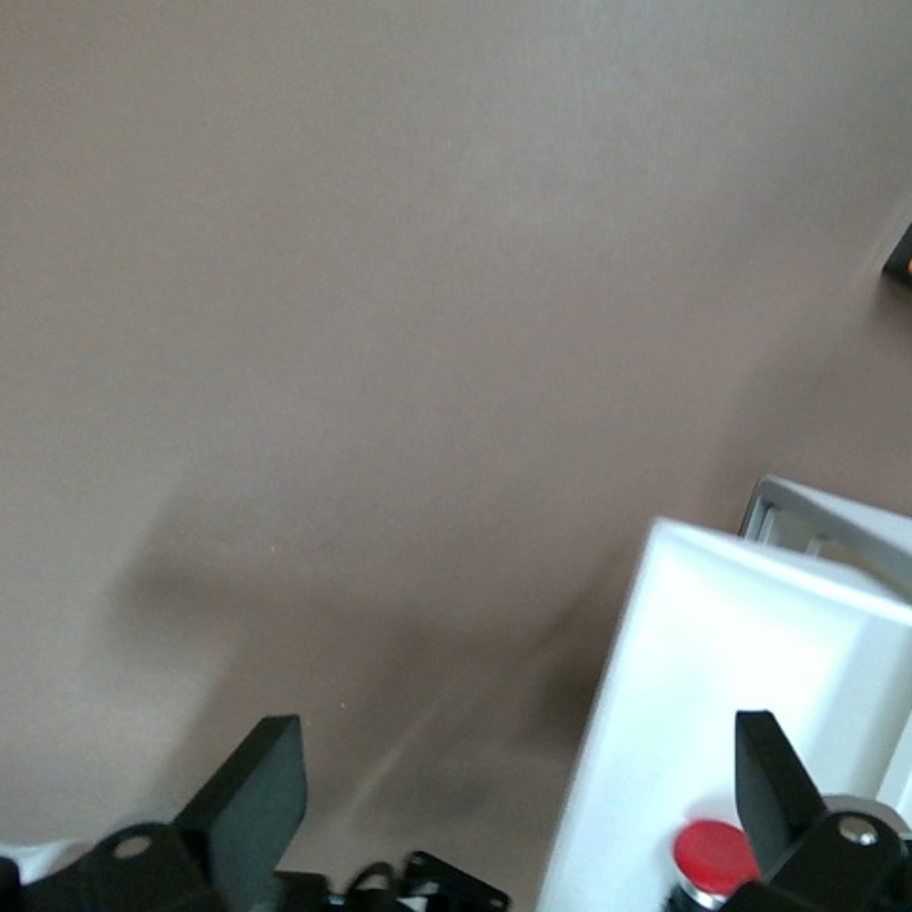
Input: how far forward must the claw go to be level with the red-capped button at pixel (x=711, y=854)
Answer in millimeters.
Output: 134 millimeters
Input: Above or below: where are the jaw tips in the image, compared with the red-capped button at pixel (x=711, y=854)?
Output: above
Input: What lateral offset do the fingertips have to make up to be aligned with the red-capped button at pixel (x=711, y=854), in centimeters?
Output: right: 7.4 centimeters
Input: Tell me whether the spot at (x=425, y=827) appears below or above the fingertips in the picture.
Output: below
